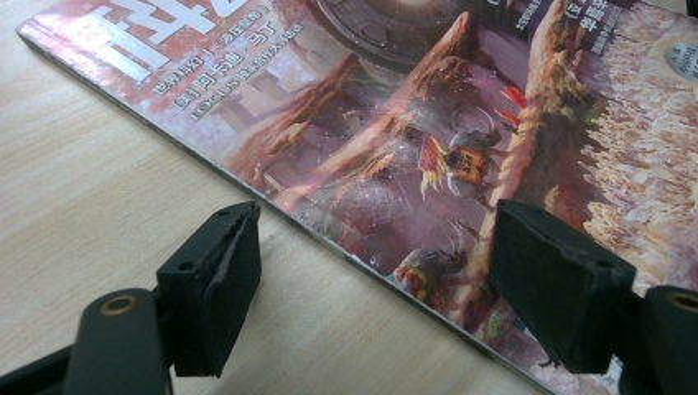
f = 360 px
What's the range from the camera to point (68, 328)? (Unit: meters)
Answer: 0.10
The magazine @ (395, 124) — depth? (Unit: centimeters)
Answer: 13
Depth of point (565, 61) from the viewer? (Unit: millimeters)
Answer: 150
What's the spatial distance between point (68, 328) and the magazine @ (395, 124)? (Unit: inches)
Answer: 5
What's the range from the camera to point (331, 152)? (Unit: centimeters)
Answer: 12
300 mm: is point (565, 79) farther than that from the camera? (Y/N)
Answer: N
